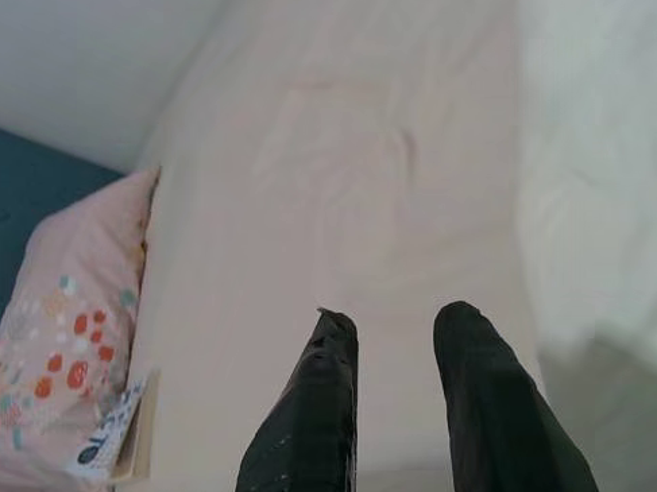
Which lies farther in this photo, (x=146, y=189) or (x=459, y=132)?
(x=146, y=189)

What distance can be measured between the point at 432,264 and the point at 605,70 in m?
0.136

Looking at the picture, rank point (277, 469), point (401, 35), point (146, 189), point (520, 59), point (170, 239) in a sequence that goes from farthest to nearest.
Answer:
point (146, 189) → point (170, 239) → point (401, 35) → point (520, 59) → point (277, 469)

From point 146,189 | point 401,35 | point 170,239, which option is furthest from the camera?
point 146,189

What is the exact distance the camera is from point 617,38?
24.9 cm

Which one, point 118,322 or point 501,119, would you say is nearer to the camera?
point 501,119

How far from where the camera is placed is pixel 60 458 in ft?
2.900

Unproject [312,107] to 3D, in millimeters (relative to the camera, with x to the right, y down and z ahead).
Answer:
(-16, -141, 572)

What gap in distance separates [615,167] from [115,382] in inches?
35.64

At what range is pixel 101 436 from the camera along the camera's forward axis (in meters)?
0.865

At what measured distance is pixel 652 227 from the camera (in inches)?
8.21

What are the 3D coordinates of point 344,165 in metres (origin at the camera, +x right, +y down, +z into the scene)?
(0.014, -0.068, 0.471)

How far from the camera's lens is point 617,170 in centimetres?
22.9

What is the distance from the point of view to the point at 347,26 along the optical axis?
555mm

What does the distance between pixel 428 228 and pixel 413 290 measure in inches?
1.58

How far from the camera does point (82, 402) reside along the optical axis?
0.910m

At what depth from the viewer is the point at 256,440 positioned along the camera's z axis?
0.275 feet

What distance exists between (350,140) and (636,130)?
0.273 meters

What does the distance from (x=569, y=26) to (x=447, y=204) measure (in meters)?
0.113

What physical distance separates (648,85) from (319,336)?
20.5 centimetres

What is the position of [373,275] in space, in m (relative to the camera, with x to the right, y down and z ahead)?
(0.031, 0.021, 0.383)

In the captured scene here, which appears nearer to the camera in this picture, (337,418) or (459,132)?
(337,418)

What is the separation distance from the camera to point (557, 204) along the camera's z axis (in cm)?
25.2
